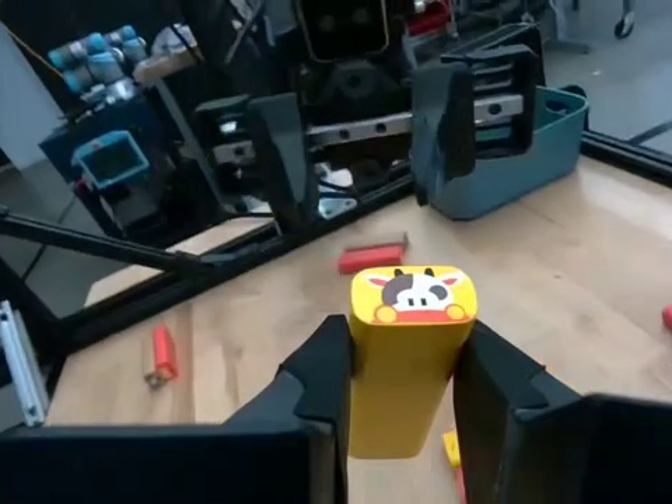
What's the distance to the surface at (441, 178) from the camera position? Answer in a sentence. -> The distance between the lens and the surface at (441, 178) is 20.5 cm.
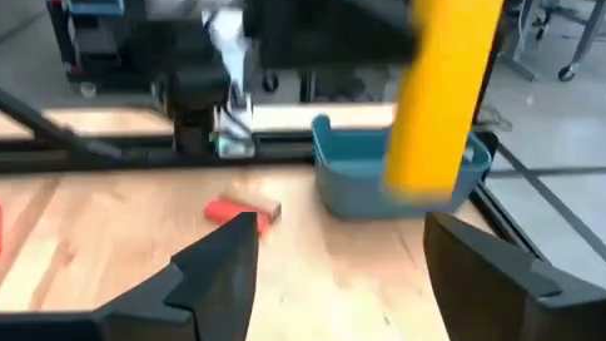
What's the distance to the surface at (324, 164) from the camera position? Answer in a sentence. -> The distance between the lens and the surface at (324, 164) is 46.5 cm.
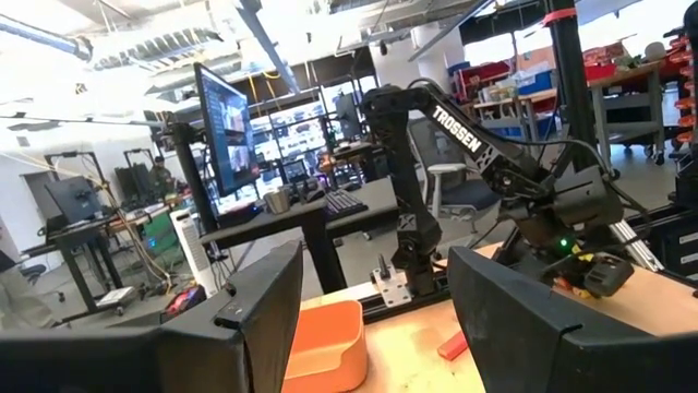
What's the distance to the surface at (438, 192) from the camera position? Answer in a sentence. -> The distance between the lens and the surface at (438, 192) is 243.4 cm.
